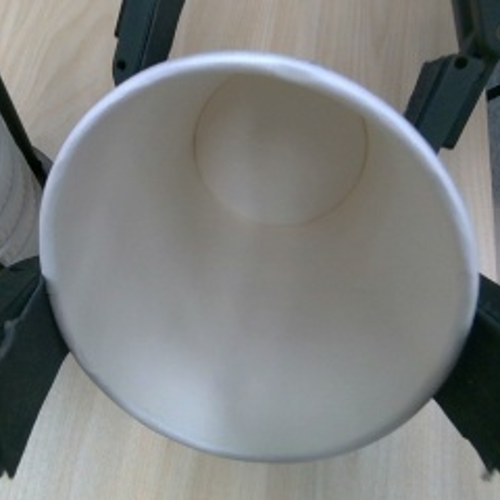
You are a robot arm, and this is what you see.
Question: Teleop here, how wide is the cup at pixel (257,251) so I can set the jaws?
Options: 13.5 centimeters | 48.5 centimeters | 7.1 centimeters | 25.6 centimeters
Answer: 7.1 centimeters

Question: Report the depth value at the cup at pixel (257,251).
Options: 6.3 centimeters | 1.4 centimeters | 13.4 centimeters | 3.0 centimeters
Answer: 13.4 centimeters

